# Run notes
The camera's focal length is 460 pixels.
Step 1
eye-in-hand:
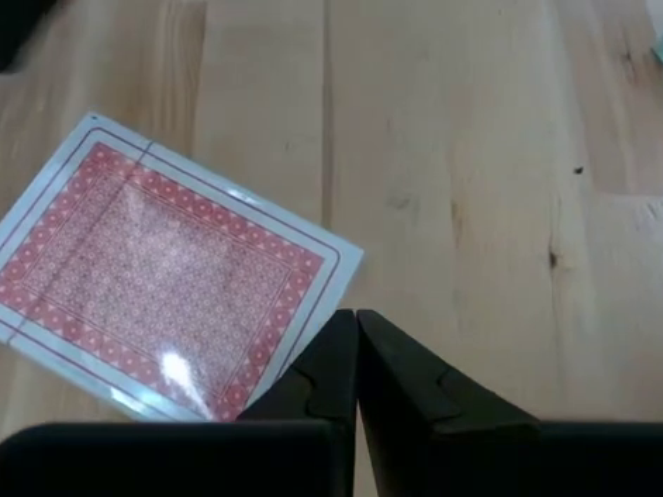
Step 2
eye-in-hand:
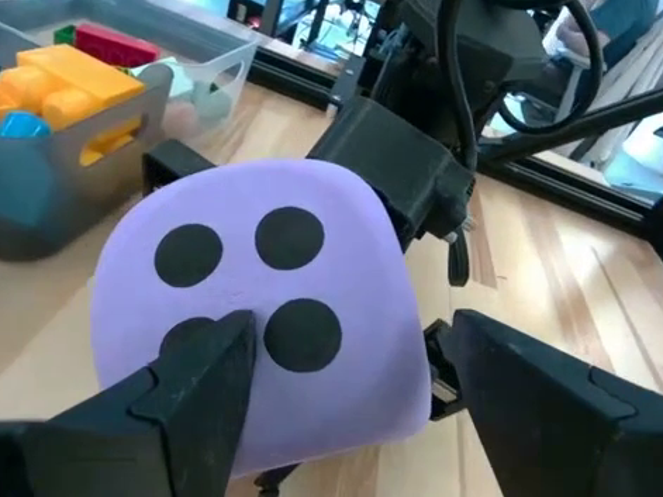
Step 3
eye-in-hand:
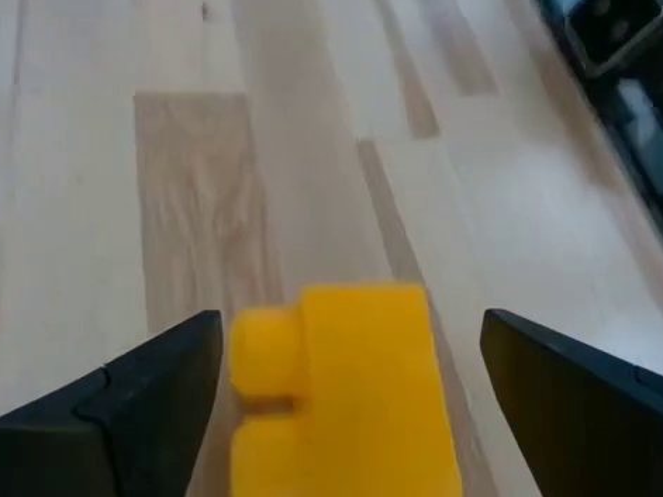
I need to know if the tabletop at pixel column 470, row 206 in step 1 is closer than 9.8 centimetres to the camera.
no
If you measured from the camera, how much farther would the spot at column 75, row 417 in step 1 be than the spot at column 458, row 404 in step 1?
Around 6.3 centimetres, I think.
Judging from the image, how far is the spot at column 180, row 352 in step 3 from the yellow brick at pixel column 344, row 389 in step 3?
approx 5.1 centimetres
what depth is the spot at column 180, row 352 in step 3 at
About 7.9 centimetres from the camera.
